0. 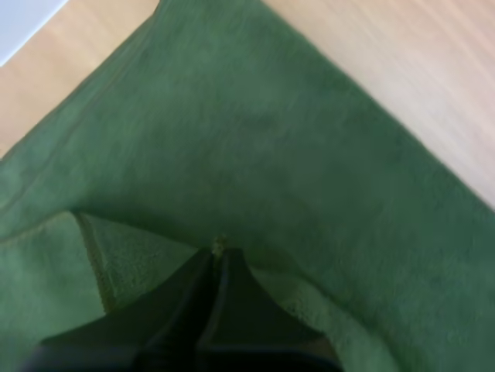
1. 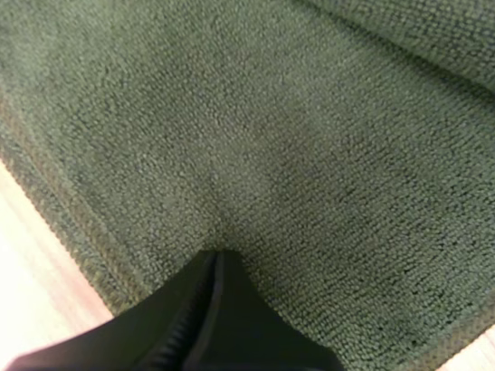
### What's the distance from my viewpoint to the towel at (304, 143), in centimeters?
16.5

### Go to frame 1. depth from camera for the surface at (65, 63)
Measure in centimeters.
17.4

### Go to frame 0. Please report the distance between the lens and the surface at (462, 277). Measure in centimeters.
18.5

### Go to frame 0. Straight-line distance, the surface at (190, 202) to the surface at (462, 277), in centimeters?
18.0

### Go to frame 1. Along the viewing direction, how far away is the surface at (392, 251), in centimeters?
16.0

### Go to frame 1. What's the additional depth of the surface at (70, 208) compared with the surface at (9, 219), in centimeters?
3.9

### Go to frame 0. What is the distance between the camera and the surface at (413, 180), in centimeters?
19.0

